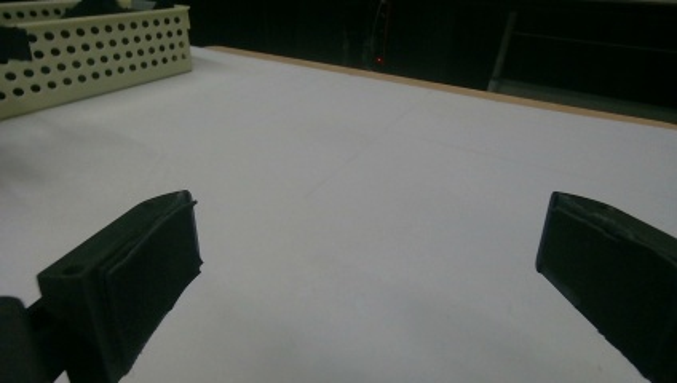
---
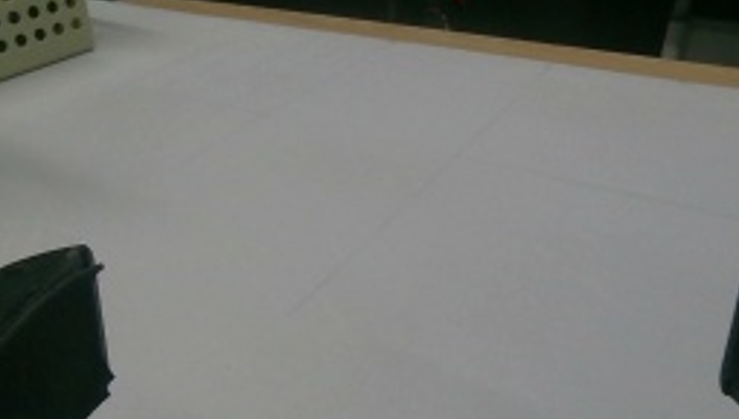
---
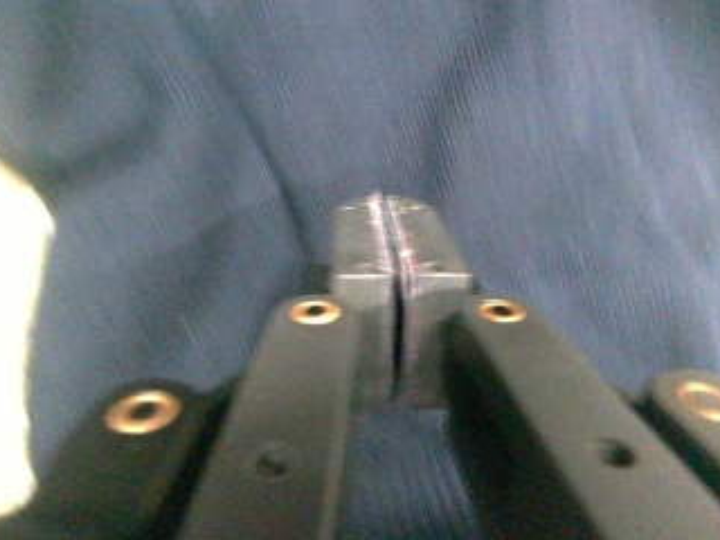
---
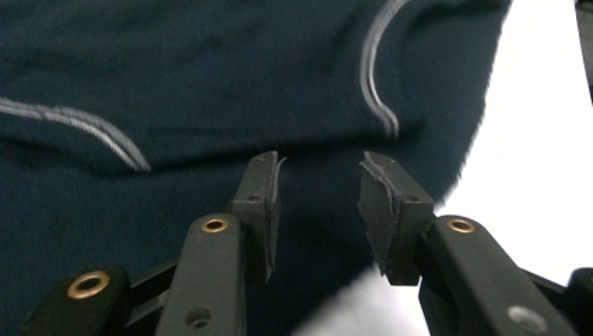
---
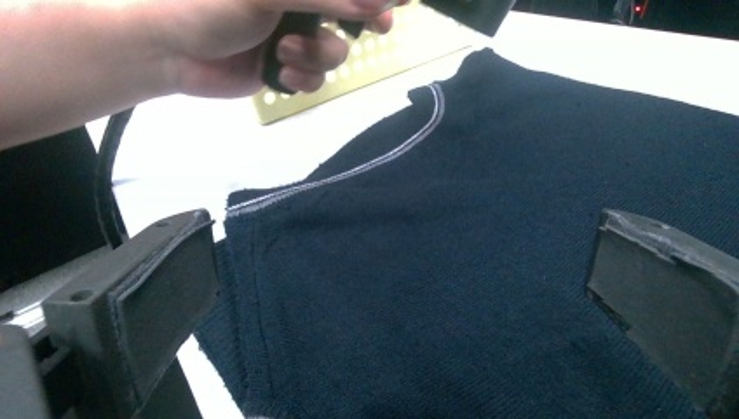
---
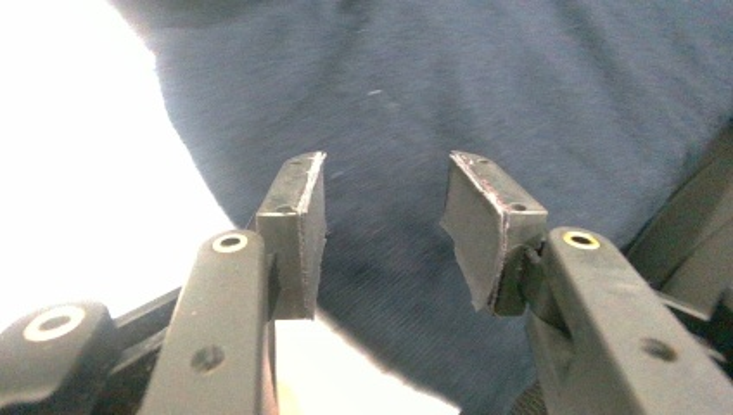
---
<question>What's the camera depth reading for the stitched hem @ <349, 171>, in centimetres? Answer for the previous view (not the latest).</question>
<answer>22.8 centimetres</answer>
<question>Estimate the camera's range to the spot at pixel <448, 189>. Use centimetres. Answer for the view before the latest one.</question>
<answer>21.4 centimetres</answer>
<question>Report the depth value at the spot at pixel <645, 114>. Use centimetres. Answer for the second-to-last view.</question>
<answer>25.1 centimetres</answer>
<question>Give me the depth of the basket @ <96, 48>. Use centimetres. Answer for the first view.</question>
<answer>38.8 centimetres</answer>
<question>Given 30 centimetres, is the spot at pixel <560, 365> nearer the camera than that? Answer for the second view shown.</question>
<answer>Yes</answer>
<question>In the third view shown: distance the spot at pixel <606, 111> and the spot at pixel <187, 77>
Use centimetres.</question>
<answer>13.1 centimetres</answer>
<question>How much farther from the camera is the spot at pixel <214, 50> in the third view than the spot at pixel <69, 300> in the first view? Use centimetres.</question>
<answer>9.5 centimetres</answer>
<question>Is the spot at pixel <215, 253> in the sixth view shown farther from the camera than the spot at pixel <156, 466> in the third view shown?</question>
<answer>Yes</answer>
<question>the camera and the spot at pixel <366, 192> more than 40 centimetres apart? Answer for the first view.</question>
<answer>No</answer>
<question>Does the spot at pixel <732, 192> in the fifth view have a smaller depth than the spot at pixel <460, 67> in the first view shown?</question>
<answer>Yes</answer>
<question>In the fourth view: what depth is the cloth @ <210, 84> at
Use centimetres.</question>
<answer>17.1 centimetres</answer>
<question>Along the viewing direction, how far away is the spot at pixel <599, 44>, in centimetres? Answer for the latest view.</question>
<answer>22.6 centimetres</answer>
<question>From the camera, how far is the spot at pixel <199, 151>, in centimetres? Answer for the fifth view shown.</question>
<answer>30.3 centimetres</answer>
